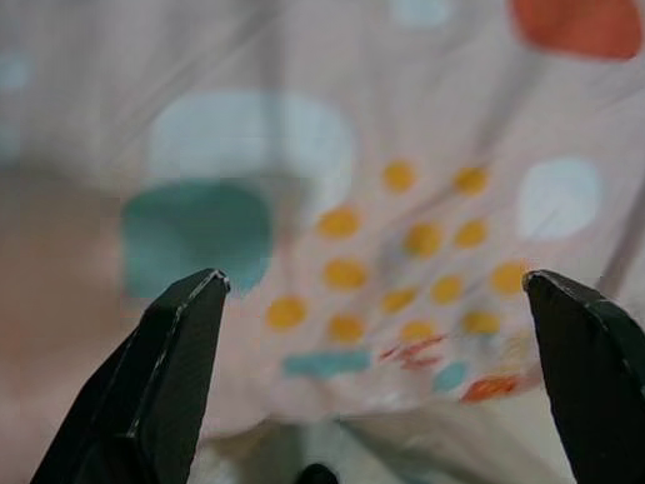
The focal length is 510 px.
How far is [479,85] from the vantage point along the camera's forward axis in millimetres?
189

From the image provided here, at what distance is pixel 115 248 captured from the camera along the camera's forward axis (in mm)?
172

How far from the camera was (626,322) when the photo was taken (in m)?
0.08

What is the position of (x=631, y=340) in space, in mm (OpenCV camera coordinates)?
(49, 16, 77)

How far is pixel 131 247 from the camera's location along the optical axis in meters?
0.17

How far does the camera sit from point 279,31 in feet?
0.55

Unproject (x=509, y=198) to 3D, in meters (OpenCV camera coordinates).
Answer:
(0.078, -0.018, 0.207)

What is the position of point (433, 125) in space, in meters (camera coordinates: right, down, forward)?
(0.042, -0.044, 0.189)

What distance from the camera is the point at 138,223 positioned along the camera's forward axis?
6.77 inches

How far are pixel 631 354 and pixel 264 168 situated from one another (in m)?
0.13

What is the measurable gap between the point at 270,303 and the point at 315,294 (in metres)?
0.02

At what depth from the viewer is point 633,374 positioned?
2.85 inches

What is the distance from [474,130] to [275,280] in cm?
9.6

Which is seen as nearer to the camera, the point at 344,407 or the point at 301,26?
the point at 301,26

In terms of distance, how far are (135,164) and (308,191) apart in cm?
5.8

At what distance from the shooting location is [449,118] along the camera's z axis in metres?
0.19

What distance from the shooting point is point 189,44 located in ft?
0.53

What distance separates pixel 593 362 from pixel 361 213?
119 millimetres

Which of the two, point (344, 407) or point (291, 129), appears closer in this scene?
point (291, 129)

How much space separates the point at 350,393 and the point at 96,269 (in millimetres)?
124
